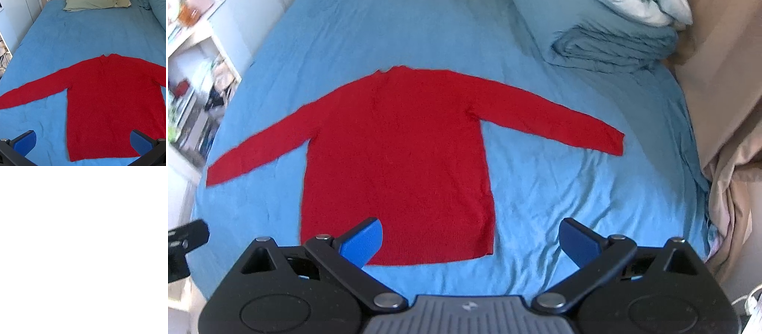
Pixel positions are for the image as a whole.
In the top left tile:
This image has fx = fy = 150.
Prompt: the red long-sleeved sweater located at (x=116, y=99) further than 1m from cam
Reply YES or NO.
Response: NO

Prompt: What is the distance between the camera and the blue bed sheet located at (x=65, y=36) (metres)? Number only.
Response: 1.001

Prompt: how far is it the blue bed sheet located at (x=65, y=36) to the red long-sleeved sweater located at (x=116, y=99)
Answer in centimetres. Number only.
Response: 61.4

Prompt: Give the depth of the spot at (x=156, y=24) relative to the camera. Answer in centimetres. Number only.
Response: 102.3

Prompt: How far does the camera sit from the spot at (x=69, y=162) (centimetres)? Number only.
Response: 48.0

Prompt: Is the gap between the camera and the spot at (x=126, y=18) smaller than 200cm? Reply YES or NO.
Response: YES

